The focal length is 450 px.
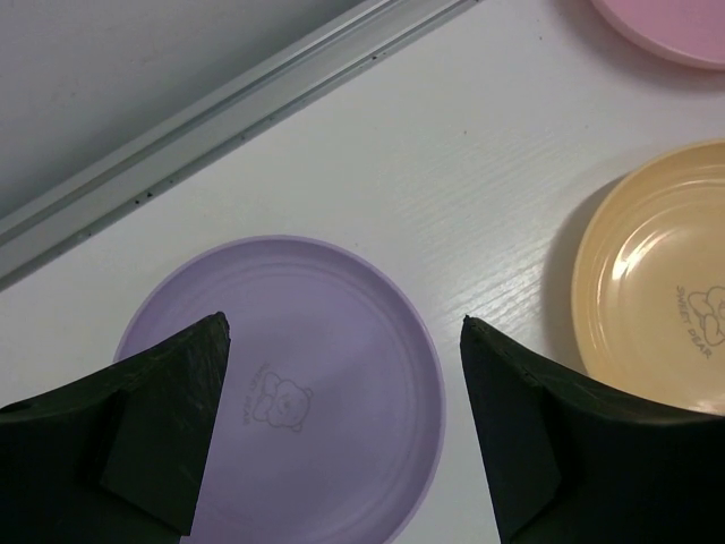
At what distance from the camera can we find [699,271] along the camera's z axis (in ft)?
0.892

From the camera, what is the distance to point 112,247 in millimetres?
298

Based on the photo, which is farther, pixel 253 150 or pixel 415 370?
pixel 253 150

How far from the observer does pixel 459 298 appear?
0.915 feet

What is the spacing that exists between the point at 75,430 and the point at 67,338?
272 mm

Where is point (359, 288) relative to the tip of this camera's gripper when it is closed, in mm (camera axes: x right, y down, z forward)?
(2, -9, 127)

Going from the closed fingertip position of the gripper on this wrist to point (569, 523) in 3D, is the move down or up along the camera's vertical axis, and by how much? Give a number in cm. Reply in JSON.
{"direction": "down", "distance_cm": 2.4}

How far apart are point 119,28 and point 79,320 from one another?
18.3 centimetres

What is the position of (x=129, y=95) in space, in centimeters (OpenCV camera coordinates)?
(-15.8, -11.8, 29.4)

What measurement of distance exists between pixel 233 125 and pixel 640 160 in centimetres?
27.2

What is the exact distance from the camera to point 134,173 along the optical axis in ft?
1.011

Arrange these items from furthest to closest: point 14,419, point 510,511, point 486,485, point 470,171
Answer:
point 470,171, point 486,485, point 510,511, point 14,419

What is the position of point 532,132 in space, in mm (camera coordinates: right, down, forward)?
(110, -93, 292)

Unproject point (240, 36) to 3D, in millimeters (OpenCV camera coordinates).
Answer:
(-87, -162, 303)

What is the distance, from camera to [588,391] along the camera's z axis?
0.273 ft

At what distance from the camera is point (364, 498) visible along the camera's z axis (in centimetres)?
26.5

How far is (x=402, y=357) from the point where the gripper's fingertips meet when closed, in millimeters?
129

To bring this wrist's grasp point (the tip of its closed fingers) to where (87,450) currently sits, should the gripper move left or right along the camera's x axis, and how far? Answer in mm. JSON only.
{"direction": "left", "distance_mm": 38}

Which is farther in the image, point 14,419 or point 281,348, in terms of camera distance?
point 281,348

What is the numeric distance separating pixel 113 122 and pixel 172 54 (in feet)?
0.211

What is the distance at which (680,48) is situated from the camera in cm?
29.1

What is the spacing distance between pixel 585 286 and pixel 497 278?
5.1 centimetres

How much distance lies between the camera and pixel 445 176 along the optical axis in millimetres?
291

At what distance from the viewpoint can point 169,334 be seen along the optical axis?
281 mm

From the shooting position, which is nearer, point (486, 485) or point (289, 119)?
point (486, 485)

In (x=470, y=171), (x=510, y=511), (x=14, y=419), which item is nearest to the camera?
(x=14, y=419)

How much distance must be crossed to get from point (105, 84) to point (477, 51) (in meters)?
0.244
